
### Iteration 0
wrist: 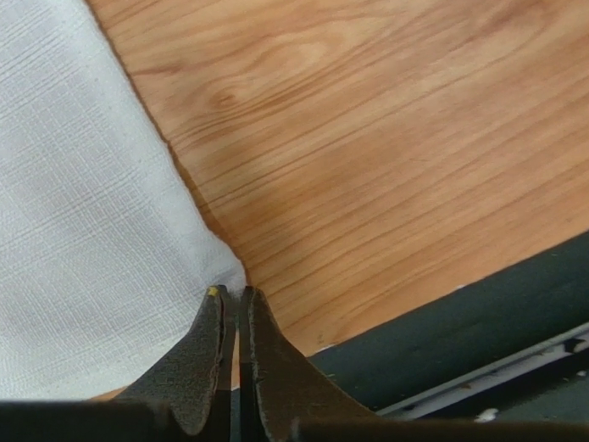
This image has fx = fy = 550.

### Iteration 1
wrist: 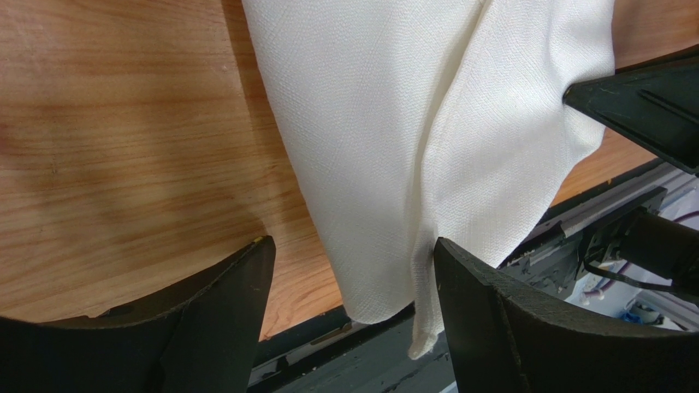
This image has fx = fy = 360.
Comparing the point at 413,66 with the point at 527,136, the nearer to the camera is the point at 413,66.
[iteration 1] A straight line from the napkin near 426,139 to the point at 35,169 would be 13.7 cm long.
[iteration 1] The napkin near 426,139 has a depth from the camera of 15.9 cm.
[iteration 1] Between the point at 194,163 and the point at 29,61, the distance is 4.8 cm.
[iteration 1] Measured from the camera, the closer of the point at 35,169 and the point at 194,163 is the point at 35,169.
